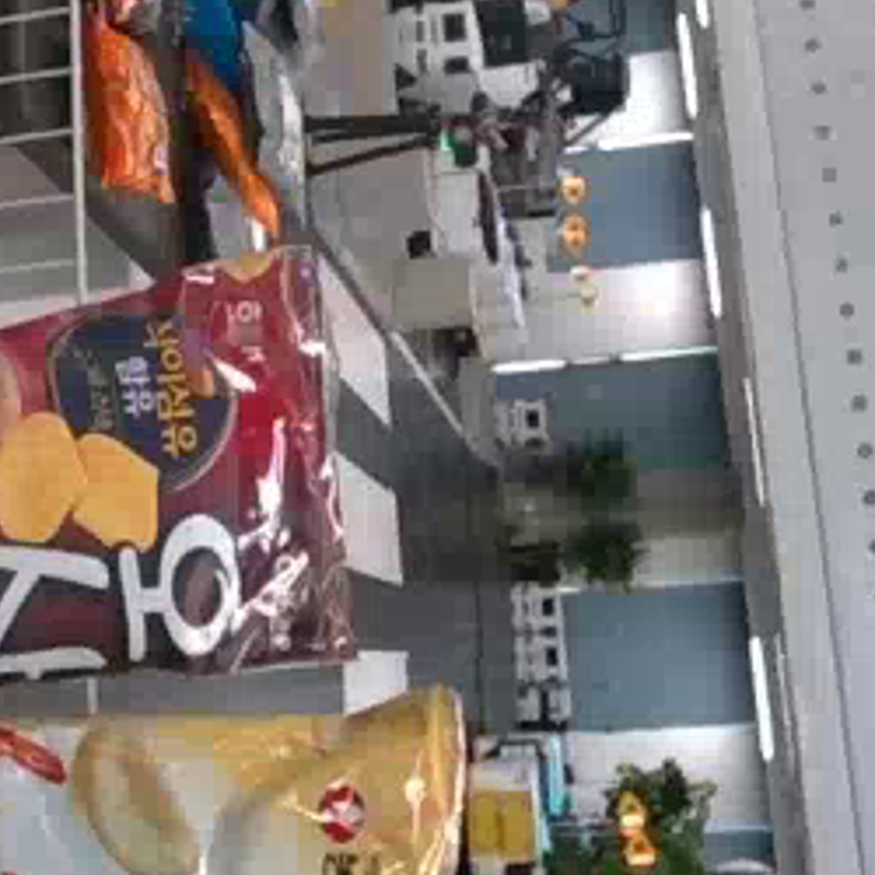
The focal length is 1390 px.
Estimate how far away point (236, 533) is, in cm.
49.0
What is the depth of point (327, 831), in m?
0.43
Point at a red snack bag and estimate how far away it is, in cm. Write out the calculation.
Location: (92, 491)
Opposite edges: (0, 330), (43, 678)
Size in the image = √((43 − 0)² + (678 − 330)²) = 351 px
Real size ≈ 11.5 cm
Distance = focal length × real size / size in the image = 1390 × 11.5 / 351 = 45.5 cm
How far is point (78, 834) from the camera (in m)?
0.43
